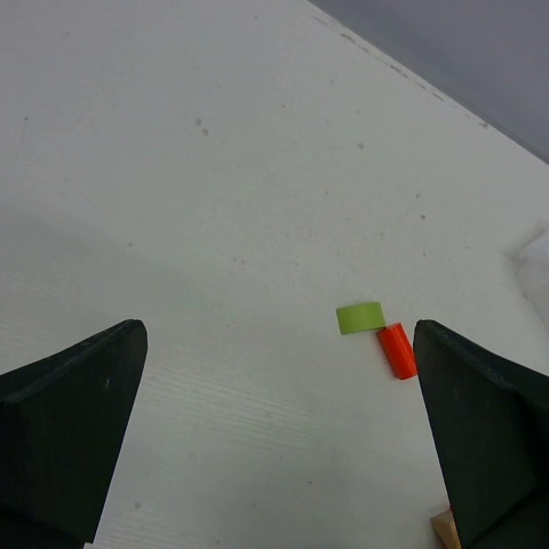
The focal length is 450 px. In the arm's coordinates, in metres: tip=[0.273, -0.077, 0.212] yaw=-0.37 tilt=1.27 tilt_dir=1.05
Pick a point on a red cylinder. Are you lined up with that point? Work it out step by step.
Red cylinder: pixel (397, 349)
Where the gripper would land, going straight down: (157, 410)
Offset right in the picture ≈ 0.213 m
Offset up in the picture ≈ 0.065 m
Picture right, in the arm's axes = (cos(yaw), sin(yaw)) = (cos(-0.37), sin(-0.37)) = (0.932, -0.362)
Picture up, in the arm's axes = (-sin(yaw), cos(yaw)) = (0.362, 0.932)
Move = offset right × picture right + offset up × picture up = 0.213 × (0.932, -0.362) + 0.065 × (0.362, 0.932) = (0.222, -0.017) m
New position = tip + move = (0.273, -0.077) + (0.222, -0.017) = (0.495, -0.094) m
Length of the move = √(0.222² + (-0.017)²) = 0.223 m
Lined up (within 0.02 m)? 0.223 ≥ 0.02, so no
